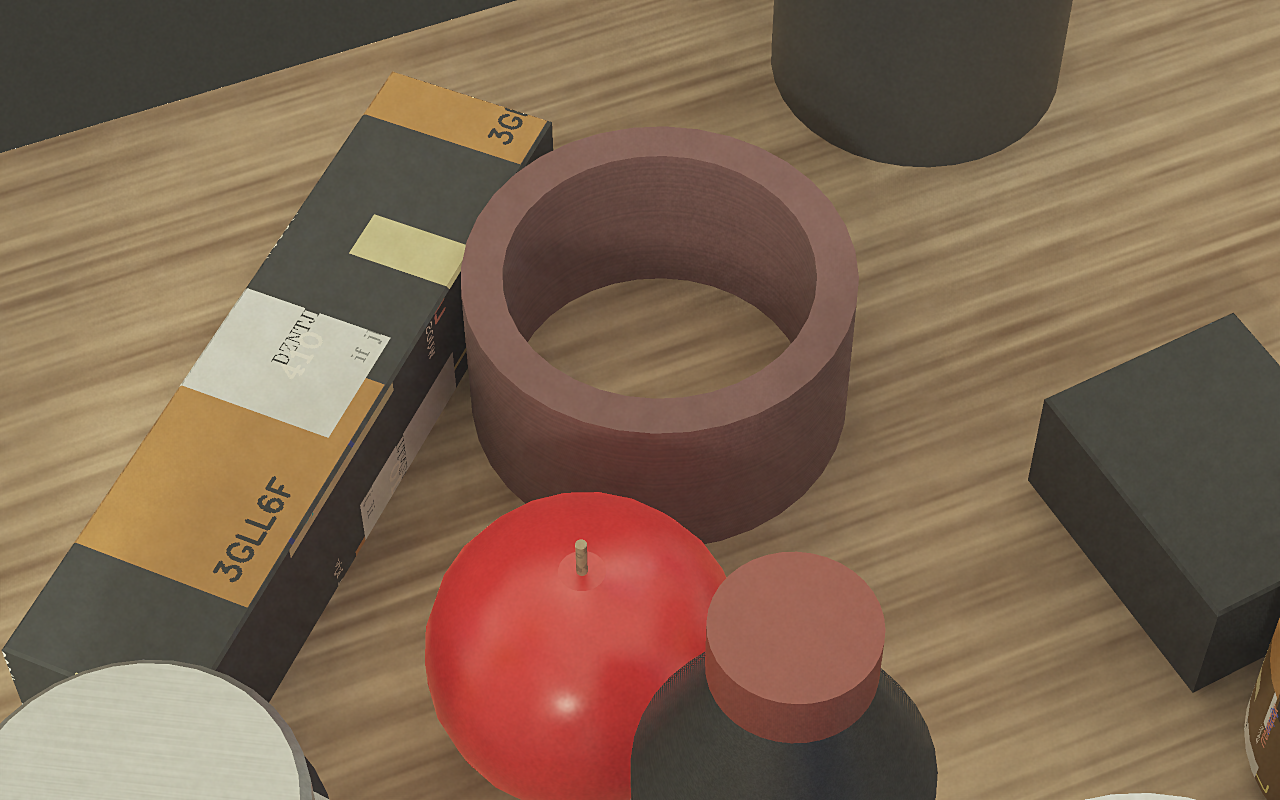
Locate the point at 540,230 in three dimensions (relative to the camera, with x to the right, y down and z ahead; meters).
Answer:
(-0.025, -0.042, 0.645)

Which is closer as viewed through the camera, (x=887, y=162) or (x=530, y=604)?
(x=530, y=604)

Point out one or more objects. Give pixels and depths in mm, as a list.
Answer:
- box (291, 411): 607 mm

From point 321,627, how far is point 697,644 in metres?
0.112

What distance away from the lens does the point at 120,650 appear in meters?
0.568

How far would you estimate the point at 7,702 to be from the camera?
60.6 cm

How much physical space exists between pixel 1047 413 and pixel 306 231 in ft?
0.616

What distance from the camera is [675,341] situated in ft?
2.198

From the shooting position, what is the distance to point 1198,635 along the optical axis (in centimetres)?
59.1

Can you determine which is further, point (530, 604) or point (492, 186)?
point (492, 186)

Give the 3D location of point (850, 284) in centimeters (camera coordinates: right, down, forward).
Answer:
(5.1, -2.8, 61.9)

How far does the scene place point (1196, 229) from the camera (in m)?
0.692

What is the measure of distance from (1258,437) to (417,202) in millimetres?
214

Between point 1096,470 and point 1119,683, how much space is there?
51mm

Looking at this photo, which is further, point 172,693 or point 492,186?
point 492,186

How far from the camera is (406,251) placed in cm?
63.7

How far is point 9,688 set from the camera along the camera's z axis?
60.8cm

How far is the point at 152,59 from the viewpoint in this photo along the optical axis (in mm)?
1011
